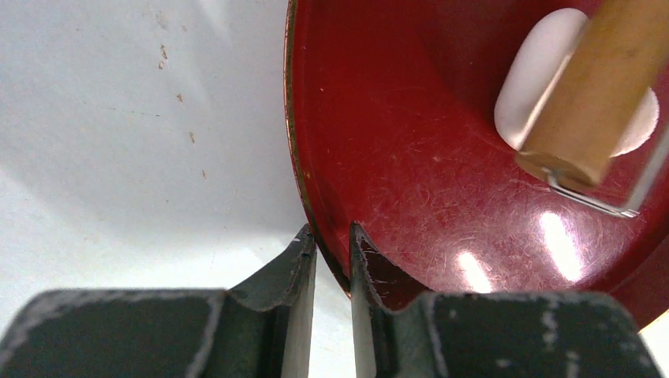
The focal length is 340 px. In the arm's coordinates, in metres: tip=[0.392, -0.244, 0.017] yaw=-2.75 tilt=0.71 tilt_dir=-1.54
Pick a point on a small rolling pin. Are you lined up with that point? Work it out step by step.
Small rolling pin: at (616, 63)
Where the gripper would land if lowered vertically: (333, 232)
Error right in the image: about 0.092 m
Error up in the image: about 0.068 m
Image right, in the arm's axes = (cos(yaw), sin(yaw)) = (cos(-2.75), sin(-2.75)) = (-0.924, -0.382)
Image up, in the arm's axes = (-sin(yaw), cos(yaw)) = (0.382, -0.924)
Move = error right * image right + error up * image up = 0.092 * (-0.924, -0.382) + 0.068 * (0.382, -0.924) = (-0.059, -0.098) m
New position = tip + move = (0.392, -0.244) + (-0.059, -0.098) = (0.333, -0.342) m
Distance to move = sqrt((-0.059)^2 + (-0.098)^2) = 0.114 m
Lined up (within 0.02 m)? 0.114 >= 0.02, so no
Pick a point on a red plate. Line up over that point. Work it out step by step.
Red plate: at (398, 63)
Where the gripper would land if lowered vertically: (333, 232)
Error right in the image: about 0.028 m
Error up in the image: about 0.072 m
Image right, in the arm's axes = (cos(yaw), sin(yaw)) = (cos(-2.75), sin(-2.75)) = (-0.924, -0.382)
Image up, in the arm's axes = (-sin(yaw), cos(yaw)) = (0.382, -0.924)
Move = error right * image right + error up * image up = 0.028 * (-0.924, -0.382) + 0.072 * (0.382, -0.924) = (0.002, -0.077) m
New position = tip + move = (0.392, -0.244) + (0.002, -0.077) = (0.394, -0.321) m
Distance to move = sqrt(0.002^2 + (-0.077)^2) = 0.077 m
Already lined up (within 0.02 m)? 0.077 >= 0.02, so no
